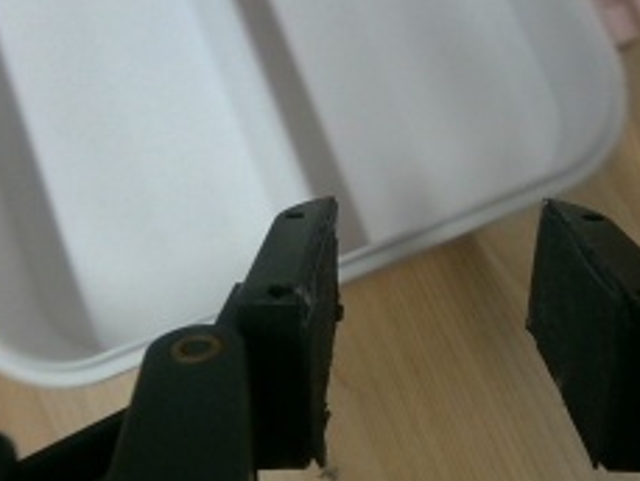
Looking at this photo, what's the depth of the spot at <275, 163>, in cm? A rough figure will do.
Maybe 16 centimeters.
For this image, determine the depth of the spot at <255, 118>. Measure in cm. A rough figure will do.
The camera is 16 centimeters from the spot at <255, 118>.
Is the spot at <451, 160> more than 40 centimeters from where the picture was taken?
no
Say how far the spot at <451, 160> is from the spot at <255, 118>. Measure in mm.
Around 53 millimeters, point to point.
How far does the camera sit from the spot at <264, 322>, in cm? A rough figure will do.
The spot at <264, 322> sits about 8 centimeters away.
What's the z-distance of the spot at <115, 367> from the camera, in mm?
That's 135 millimeters.
